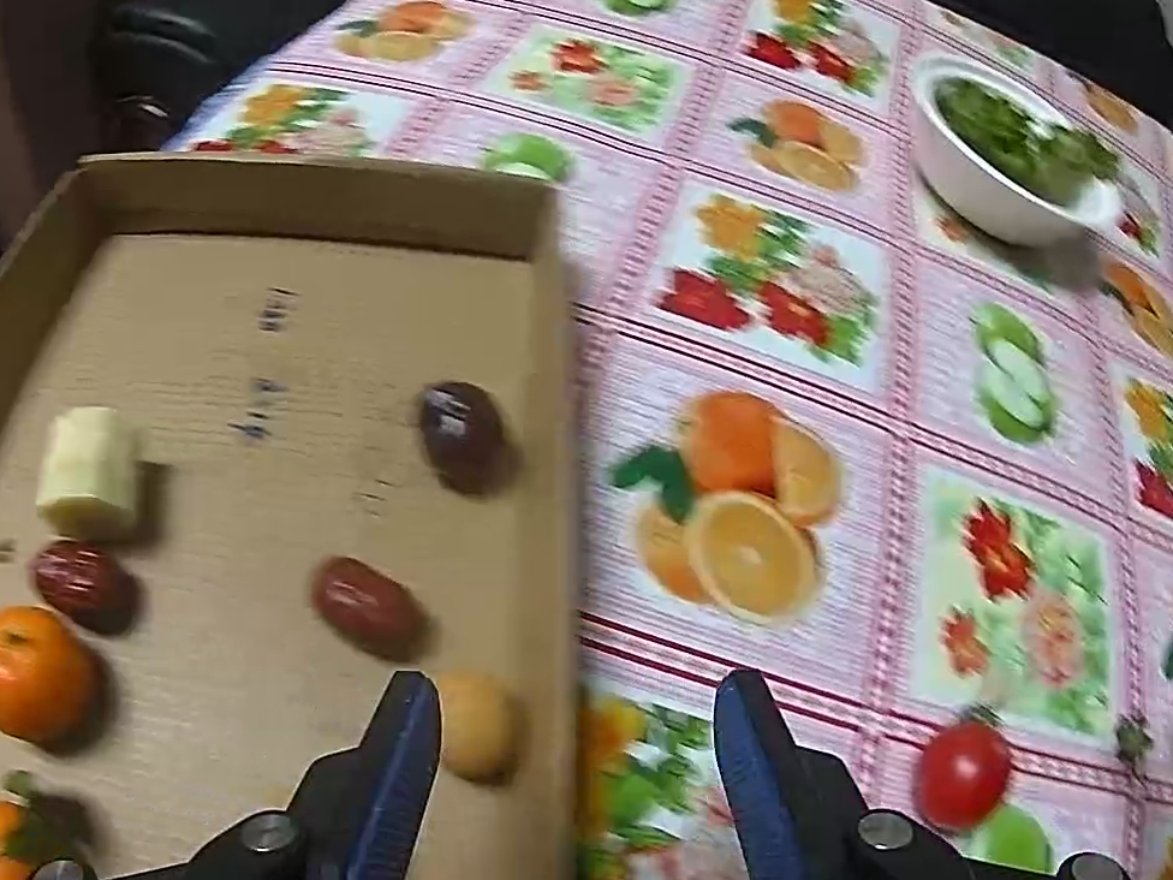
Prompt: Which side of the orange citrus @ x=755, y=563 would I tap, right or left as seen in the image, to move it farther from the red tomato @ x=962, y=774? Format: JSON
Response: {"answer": "right"}

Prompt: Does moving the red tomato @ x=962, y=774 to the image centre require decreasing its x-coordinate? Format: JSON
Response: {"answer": "yes"}

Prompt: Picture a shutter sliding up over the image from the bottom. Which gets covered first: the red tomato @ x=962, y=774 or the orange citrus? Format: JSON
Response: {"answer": "the red tomato"}

